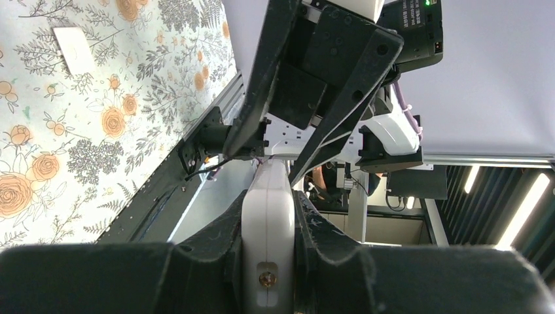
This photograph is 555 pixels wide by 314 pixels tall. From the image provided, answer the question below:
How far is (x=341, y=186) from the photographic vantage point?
3.749 ft

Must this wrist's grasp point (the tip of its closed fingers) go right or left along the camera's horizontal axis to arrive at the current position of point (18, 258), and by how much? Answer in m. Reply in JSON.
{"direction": "left", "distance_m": 0.028}

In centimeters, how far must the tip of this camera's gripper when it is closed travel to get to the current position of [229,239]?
6.6

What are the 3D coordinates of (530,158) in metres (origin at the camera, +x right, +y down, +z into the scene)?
(0.757, -0.004, 0.837)

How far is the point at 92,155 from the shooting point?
1.142ft

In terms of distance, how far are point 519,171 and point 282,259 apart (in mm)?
3934

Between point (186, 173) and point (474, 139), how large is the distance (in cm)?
82.7

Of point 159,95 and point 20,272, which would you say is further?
point 159,95

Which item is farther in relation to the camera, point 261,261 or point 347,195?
point 347,195

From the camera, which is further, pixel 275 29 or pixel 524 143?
pixel 524 143

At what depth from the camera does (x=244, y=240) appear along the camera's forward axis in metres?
0.085

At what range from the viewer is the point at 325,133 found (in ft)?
0.631

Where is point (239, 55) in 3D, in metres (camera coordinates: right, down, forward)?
(-0.114, -0.304, 0.820)

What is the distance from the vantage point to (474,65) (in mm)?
721

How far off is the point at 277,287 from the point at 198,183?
1.814 feet

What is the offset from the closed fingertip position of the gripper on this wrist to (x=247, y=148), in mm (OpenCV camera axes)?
(-59, -41, 410)

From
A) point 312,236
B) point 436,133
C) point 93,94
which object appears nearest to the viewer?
point 312,236

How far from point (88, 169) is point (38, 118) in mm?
80

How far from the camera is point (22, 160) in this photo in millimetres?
271

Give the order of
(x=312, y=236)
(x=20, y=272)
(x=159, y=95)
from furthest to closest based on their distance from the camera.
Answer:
(x=159, y=95)
(x=312, y=236)
(x=20, y=272)

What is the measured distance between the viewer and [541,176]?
2580 mm

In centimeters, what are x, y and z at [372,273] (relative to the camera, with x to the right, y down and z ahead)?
(1.3, 1.6, 4.0)

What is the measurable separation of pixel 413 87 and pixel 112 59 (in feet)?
2.396

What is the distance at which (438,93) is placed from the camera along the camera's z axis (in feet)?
2.562

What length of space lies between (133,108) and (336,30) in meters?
0.337

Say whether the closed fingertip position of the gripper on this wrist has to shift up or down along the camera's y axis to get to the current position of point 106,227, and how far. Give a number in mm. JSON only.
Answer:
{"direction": "down", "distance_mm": 72}

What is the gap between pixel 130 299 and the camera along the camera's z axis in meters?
0.031
